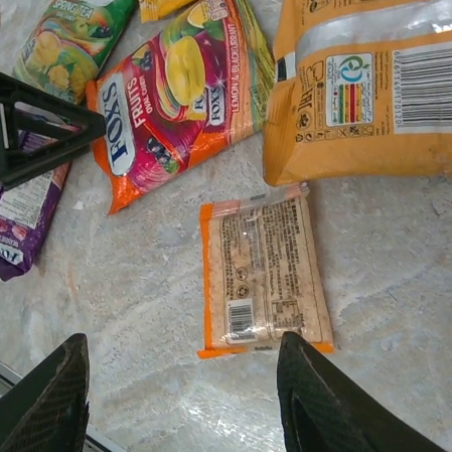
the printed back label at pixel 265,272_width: 6.7 centimetres
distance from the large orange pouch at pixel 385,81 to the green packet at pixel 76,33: 28.1 centimetres
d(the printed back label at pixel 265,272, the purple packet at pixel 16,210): 24.8 centimetres
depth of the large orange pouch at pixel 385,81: 19.6 centimetres
